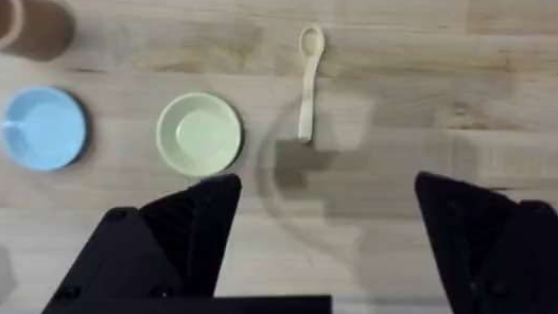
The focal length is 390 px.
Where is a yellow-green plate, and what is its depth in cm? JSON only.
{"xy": [201, 133], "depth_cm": 37.3}
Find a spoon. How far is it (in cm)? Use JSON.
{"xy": [308, 82], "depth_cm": 37.0}
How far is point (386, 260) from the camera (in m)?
0.39
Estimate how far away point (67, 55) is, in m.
0.37
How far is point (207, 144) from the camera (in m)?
0.37
